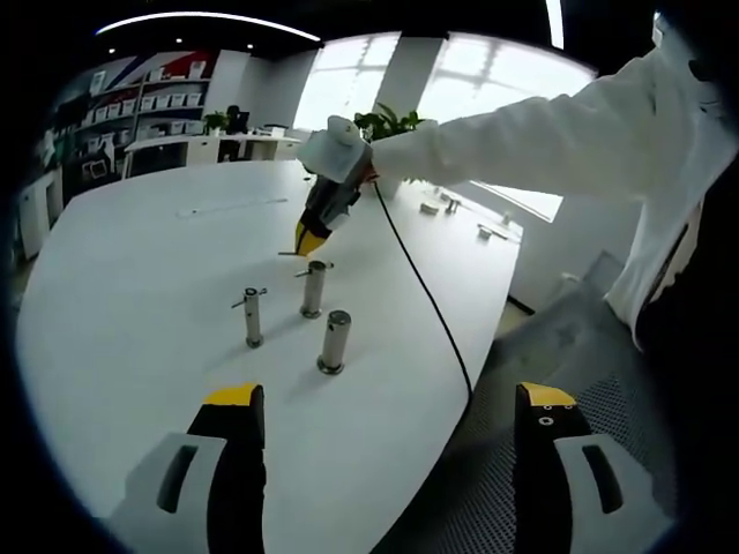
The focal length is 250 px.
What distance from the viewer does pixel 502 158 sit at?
0.229m

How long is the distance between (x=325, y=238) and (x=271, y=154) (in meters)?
3.166

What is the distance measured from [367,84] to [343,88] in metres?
0.461

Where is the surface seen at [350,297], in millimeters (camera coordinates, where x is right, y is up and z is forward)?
(-47, -21, 328)

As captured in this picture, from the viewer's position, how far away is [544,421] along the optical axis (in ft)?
0.227

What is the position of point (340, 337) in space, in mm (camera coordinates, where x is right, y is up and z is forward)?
(-38, -46, 196)

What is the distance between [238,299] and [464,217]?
3.400 feet

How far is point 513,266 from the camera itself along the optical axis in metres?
0.702

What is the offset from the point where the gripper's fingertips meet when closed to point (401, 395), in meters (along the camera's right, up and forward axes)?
(0.012, -0.053, 0.106)

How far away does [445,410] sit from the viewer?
21.8cm

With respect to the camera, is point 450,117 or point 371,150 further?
point 450,117

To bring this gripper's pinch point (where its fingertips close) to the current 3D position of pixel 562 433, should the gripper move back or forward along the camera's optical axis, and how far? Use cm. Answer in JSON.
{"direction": "back", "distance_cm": 5.7}

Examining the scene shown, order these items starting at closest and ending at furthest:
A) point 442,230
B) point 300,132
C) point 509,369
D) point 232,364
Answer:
point 232,364
point 509,369
point 442,230
point 300,132

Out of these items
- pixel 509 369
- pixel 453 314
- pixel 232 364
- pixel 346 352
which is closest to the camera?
pixel 232 364

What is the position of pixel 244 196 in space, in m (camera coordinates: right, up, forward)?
(-0.364, 0.219, 0.527)

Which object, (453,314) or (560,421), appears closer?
(560,421)

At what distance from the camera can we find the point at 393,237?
0.565 metres

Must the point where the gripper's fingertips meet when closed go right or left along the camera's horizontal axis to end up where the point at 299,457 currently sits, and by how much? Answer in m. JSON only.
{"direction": "left", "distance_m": 0.069}

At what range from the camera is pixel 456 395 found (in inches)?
9.38

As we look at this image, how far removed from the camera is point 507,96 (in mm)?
1699

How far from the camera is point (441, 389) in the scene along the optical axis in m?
0.241

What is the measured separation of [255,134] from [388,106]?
195.4 centimetres

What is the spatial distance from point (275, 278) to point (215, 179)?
1.938 feet

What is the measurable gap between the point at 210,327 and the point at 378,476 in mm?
216

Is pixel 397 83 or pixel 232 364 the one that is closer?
pixel 232 364

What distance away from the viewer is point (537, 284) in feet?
6.947

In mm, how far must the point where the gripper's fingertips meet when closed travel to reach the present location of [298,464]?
106
